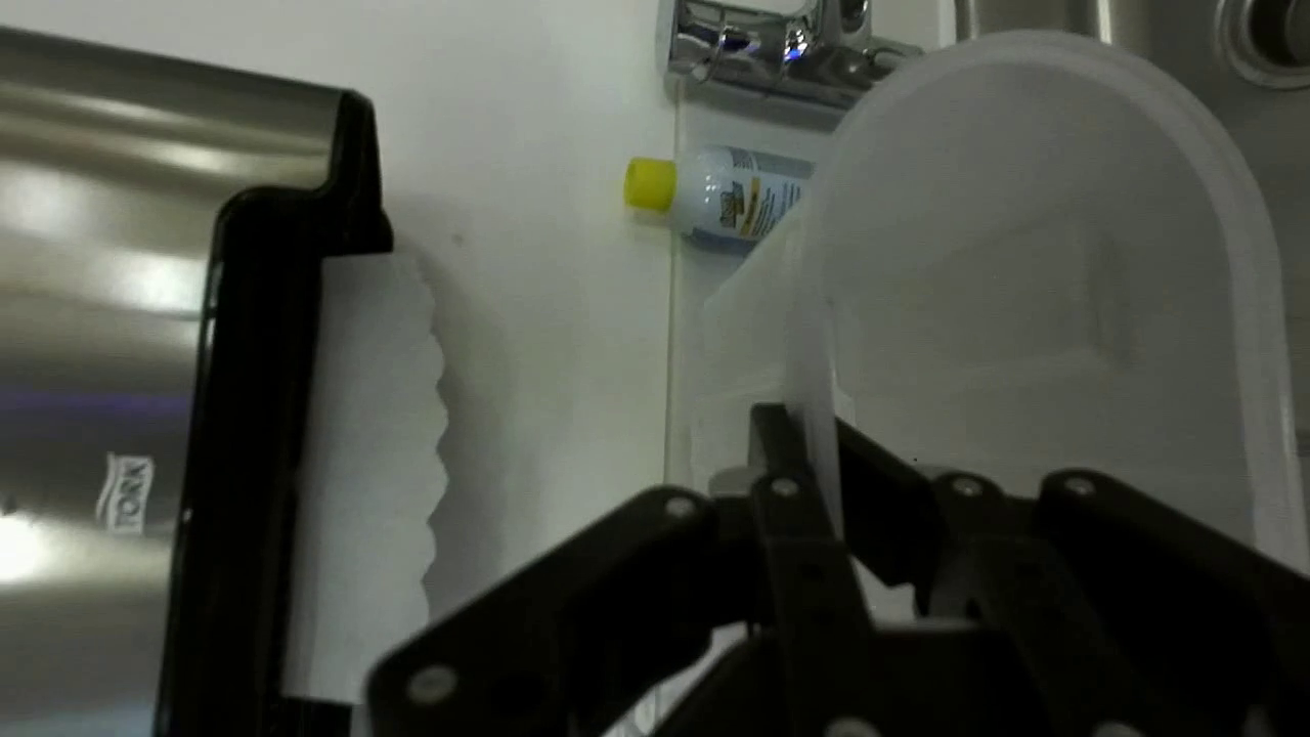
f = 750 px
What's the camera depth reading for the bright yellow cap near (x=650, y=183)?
48.3 cm

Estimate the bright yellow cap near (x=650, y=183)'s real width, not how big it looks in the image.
3.2 cm

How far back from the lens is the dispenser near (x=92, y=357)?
23.1 cm

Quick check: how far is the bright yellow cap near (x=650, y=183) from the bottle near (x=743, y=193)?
6.0 cm

